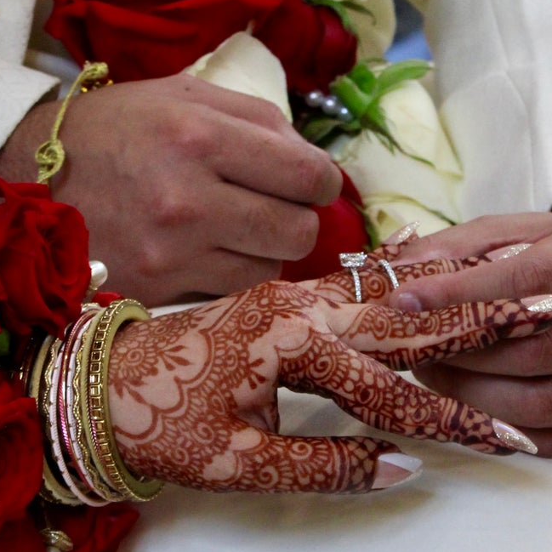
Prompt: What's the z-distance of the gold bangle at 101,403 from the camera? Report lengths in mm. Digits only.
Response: 840

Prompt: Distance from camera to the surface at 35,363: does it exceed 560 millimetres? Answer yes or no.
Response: yes

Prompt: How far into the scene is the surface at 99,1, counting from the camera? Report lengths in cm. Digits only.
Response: 95.7

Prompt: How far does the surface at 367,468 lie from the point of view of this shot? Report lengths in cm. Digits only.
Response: 84.6

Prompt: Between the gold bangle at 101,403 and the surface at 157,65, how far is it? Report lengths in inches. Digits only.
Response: 7.2

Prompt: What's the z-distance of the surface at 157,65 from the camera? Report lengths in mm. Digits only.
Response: 961

